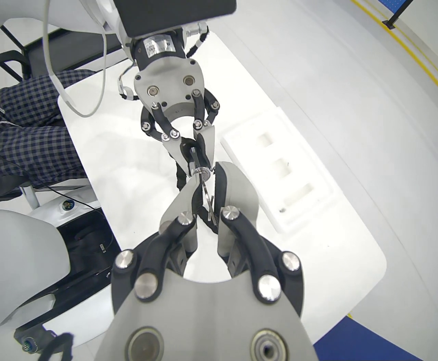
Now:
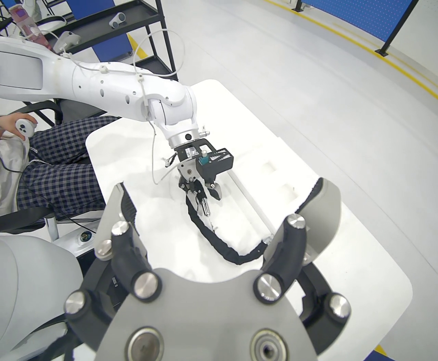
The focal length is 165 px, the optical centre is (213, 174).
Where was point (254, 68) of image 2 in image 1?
[254, 24]
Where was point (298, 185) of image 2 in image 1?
[293, 161]
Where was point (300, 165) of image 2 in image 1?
[297, 140]
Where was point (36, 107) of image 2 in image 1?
[1, 59]
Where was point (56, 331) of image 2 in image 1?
[44, 303]
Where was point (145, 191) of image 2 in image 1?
[130, 160]
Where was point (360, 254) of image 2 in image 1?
[342, 230]
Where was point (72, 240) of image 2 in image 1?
[54, 208]
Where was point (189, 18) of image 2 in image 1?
out of view
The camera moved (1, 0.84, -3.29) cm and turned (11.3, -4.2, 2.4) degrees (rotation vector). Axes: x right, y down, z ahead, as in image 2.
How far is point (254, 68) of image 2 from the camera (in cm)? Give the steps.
Match in image 1: (254, 24)
Lens distortion: too large to triangulate
Depth by eye ≈ 164.7 cm
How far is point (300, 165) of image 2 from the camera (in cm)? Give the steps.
Match in image 1: (297, 140)
Lens distortion: small
With the camera's turn undone = (297, 140) rotated by (-11.3, 4.2, -2.4) degrees = (310, 169)
Parallax in x = 310 − 300 = 10 px
Pixels from centre = 310 − 213 = 97 px
Depth = (focal length × move right − pixels from centre × move ahead) ÷ parallax = (165 × 1 − 97 × (-3.29)) ÷ 10 = (165 − (-319.13)) ÷ 10 = 484.13 ÷ 10 = 48.4 cm
